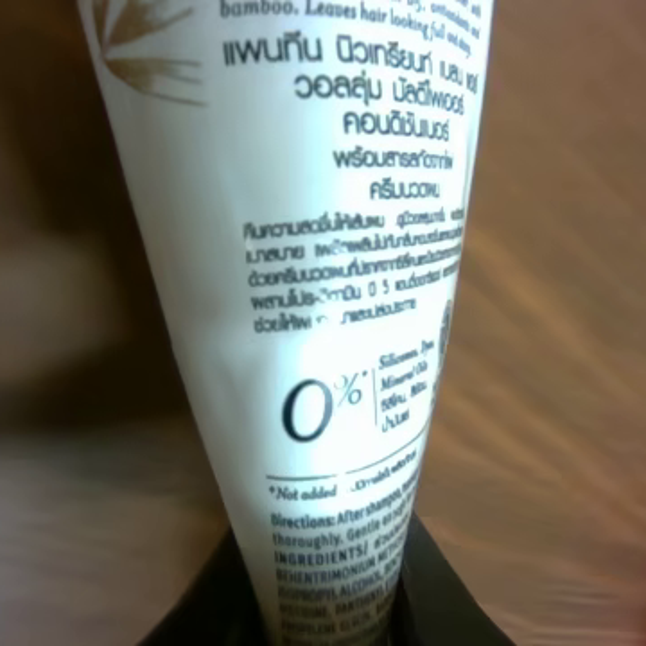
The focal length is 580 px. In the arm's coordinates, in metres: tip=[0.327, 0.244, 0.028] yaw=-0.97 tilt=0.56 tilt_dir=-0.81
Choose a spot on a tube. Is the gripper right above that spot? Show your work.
Tube: at (293, 106)
Going straight down, the gripper lands at: (246, 444)
Error right in the picture ~ -0.011 m, ignoring height (the point only appears right of the landing spot because of the viewpoint)
Error up in the picture ~ 0.066 m
Picture right, in the arm's axes = (cos(yaw), sin(yaw)) = (cos(-0.97), sin(-0.97)) = (0.565, -0.825)
Picture up, in the arm's axes = (-sin(yaw), cos(yaw)) = (0.825, 0.565)
Move = error right * picture right + error up * picture up = -0.011 * (0.565, -0.825) + 0.066 * (0.825, 0.565) = (0.048, 0.046) m
New position = tip + move = (0.327, 0.244) + (0.048, 0.046) = (0.375, 0.290) m
Distance to move = sqrt(0.048**2 + 0.046**2) = 0.066 m
Lined up (within 0.02 m)? 0.066 >= 0.02, so no
